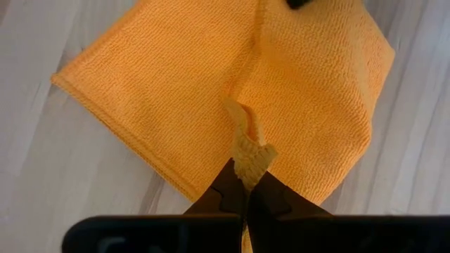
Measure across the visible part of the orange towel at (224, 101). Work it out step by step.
Real span ≈ 20.4 cm
Edge pixels: (79, 101), (375, 101)
Span in pixels = 375 − 79 = 296 px
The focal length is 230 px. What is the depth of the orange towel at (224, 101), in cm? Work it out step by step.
Distance from the camera = focal length × real span / span in pixels = 230 × 20.4 / 296 = 15.9 cm
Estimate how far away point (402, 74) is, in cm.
19.2
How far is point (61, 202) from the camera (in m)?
0.158
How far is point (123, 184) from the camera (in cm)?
16.3
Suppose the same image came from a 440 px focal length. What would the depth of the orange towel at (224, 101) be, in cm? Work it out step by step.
Distance from the camera = focal length × real span / span in pixels = 440 × 20.4 / 296 = 30.3 cm
